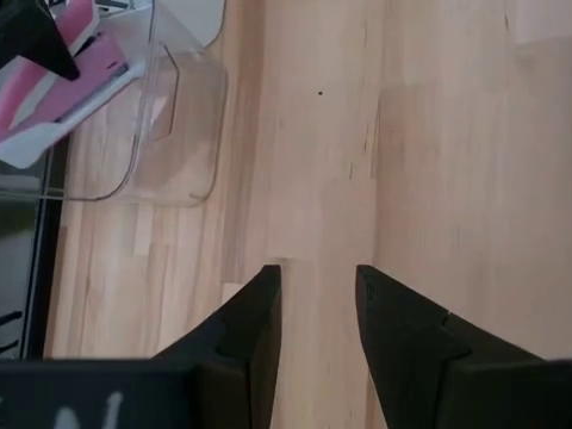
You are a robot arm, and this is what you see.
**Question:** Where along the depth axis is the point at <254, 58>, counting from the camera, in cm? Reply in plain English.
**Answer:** The point at <254, 58> appears at a camera distance of 36.9 cm.

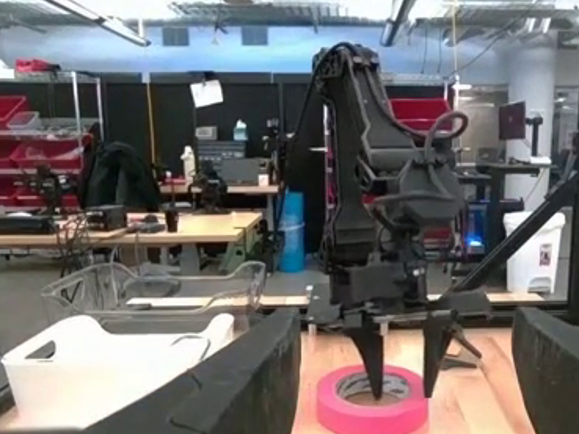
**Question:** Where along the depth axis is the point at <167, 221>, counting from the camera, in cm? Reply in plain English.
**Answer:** The point at <167, 221> appears at a camera distance of 267.4 cm.

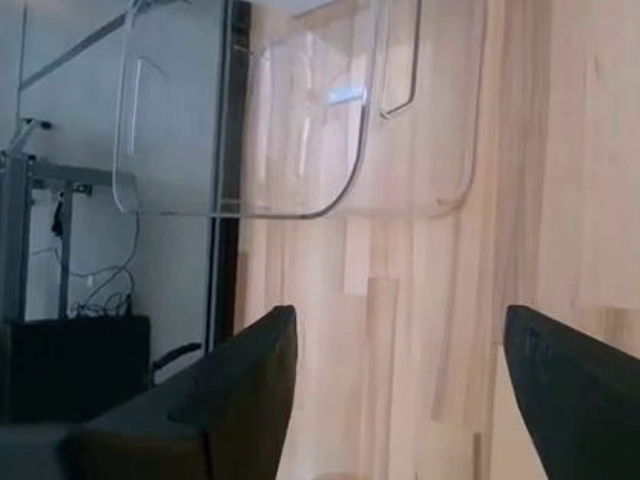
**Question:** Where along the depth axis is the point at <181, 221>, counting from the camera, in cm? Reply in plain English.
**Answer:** The point at <181, 221> appears at a camera distance of 230.9 cm.

